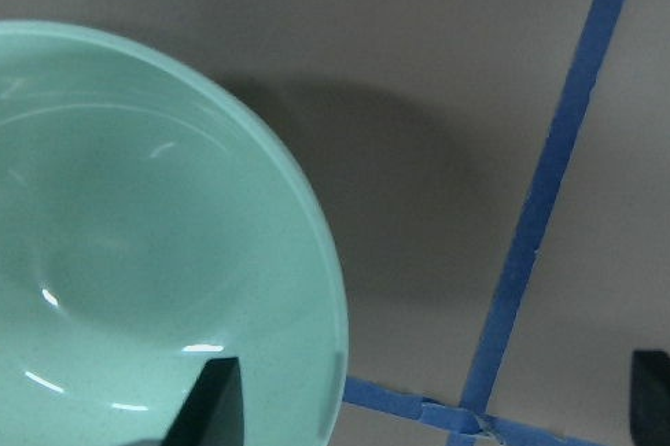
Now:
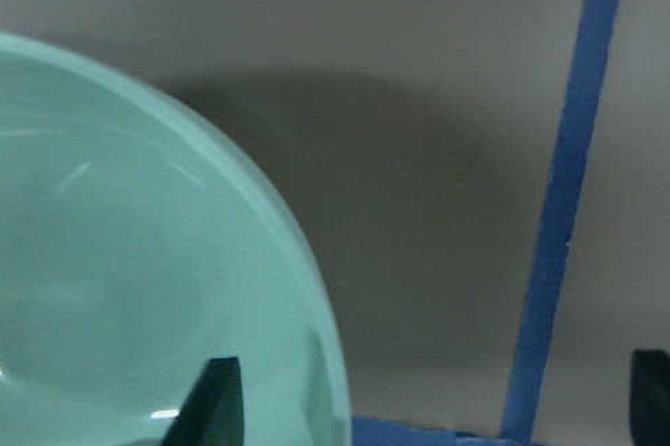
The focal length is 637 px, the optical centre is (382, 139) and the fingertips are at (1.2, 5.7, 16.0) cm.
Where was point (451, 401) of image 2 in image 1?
[422, 371]
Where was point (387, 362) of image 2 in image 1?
[369, 332]
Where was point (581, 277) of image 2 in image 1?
[547, 278]
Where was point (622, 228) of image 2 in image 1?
[590, 236]
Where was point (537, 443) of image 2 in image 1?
[490, 415]
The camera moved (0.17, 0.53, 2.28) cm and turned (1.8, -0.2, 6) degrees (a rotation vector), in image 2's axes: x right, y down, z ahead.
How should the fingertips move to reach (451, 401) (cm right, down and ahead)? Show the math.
In image 1: (422, 371)
Lens distortion: small, but the shift is too small to rely on once the turn is undone
Depth by eye ≈ 19.1 cm
Right of the camera = (x - centre x) · depth / focal length = (451 - 382) · 19.1 / 637 = 2.1 cm
Down from the camera = (y - centre y) · depth / focal length = (401 - 139) · 19.1 / 637 = 7.9 cm
Offset = (right, down, depth) - fingertips = (2.1, 7.9, 19.1) - (1.2, 5.7, 16.0) = (0.9, 2.2, 3.1) cm
Between the fingers? no
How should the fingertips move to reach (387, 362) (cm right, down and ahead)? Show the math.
In image 1: (369, 332)
Lens distortion: small
Without the rotation = (369, 332) rotated by (-1.8, 0.2, -6) degrees = (393, 354)
Parallax in y = 354 - 362 = -8 px, too small to triangulate
Depth by eye ≈ 18.9 cm
Right of the camera = (x - centre x) · depth / focal length = (387 - 382) · 18.9 / 637 = 0.1 cm
Down from the camera = (y - centre y) · depth / focal length = (362 - 139) · 18.9 / 637 = 6.6 cm
Offset = (right, down, depth) - fingertips = (0.1, 6.6, 18.9) - (1.2, 5.7, 16.0) = (-1.1, 0.9, 2.9) cm
Between the fingers? no
